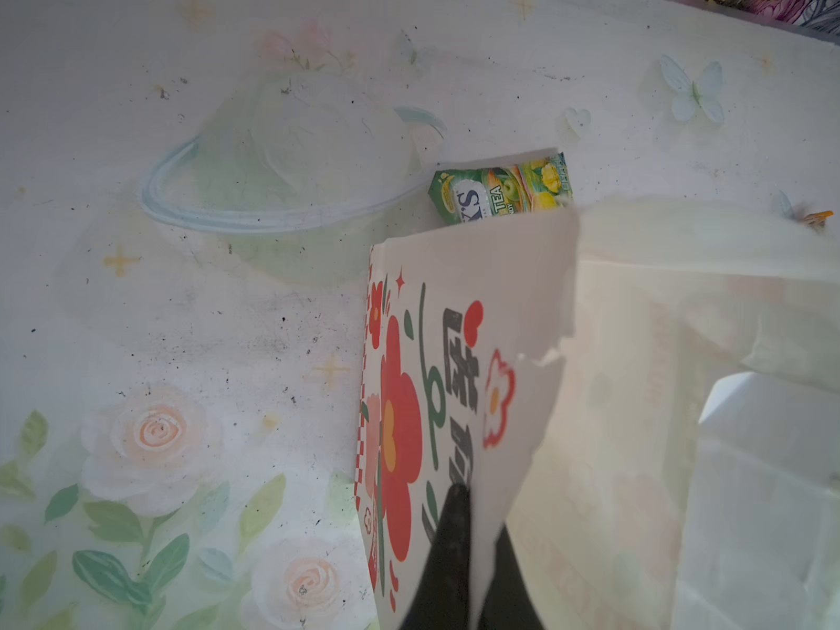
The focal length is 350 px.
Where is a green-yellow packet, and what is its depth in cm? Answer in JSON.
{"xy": [479, 193], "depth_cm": 34.8}
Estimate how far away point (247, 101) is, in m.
0.323
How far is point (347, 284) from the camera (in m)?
0.336
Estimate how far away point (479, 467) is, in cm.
8.5
